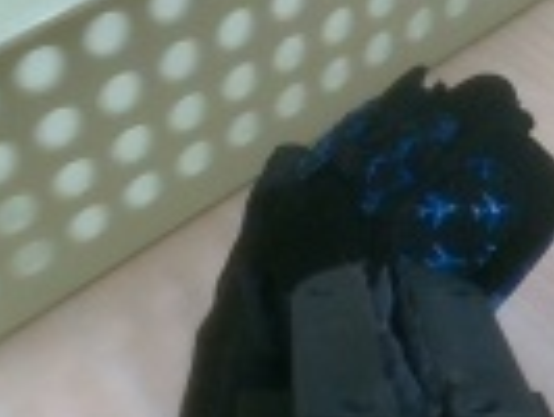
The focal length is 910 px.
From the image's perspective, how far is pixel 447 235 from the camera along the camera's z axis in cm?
10.6

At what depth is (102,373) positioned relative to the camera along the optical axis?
208 mm

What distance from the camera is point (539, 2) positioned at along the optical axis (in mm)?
286

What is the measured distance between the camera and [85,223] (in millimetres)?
207

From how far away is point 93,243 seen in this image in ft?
0.70

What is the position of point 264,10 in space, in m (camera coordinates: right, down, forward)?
(-0.003, -0.043, 0.201)

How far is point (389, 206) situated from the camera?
107 mm

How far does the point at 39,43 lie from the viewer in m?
0.17

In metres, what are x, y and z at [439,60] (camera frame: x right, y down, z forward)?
(0.047, -0.042, 0.266)

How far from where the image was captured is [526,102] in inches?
10.14

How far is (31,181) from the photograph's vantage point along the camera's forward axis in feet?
0.61

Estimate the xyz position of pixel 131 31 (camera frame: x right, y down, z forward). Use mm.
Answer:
(-28, -34, 178)

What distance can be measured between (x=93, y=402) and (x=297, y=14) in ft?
0.33
